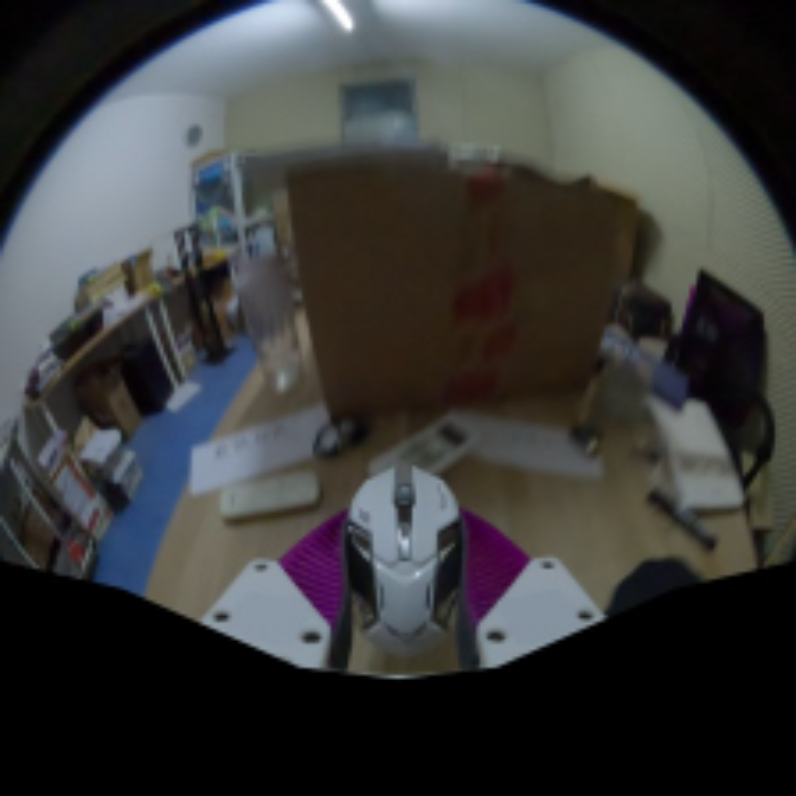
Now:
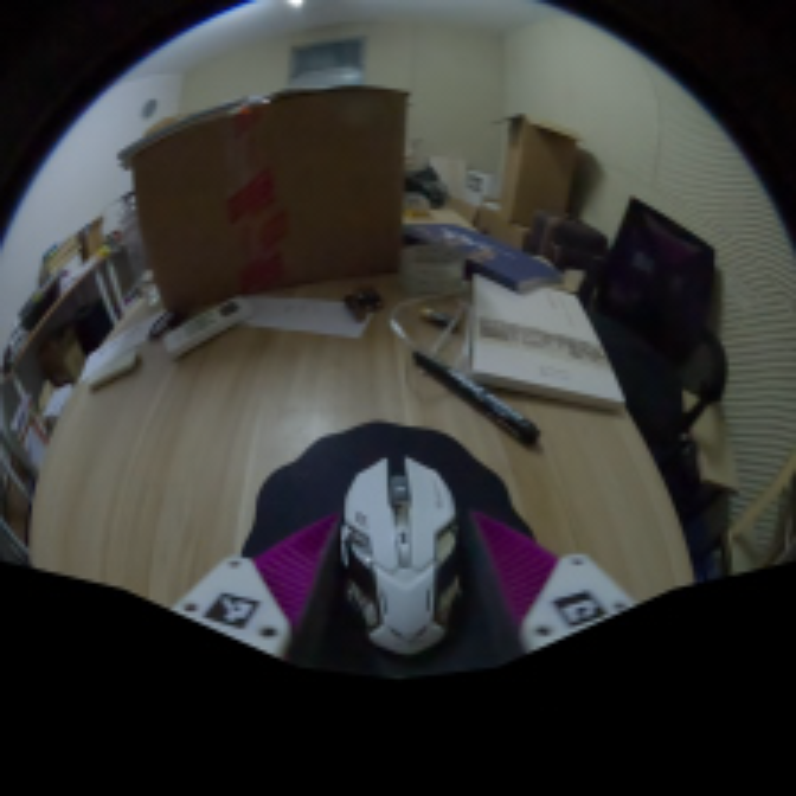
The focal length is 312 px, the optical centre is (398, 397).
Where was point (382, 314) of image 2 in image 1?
[608, 449]
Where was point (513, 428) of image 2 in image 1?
[704, 542]
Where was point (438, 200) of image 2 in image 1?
hidden
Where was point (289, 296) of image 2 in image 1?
[504, 417]
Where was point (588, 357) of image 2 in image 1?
[726, 471]
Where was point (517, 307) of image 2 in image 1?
[686, 430]
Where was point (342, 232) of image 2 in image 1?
[559, 351]
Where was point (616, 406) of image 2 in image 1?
[741, 506]
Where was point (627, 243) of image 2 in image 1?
[696, 315]
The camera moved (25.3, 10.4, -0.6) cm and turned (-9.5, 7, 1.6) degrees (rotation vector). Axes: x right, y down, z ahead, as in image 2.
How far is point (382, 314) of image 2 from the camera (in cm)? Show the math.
In image 1: (608, 449)
Lens distortion: too large to triangulate
Estimated depth ~ 38.5 cm
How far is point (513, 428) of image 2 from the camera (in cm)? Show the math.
In image 1: (704, 542)
Lens distortion: too large to triangulate
Estimated depth ~ 24.9 cm
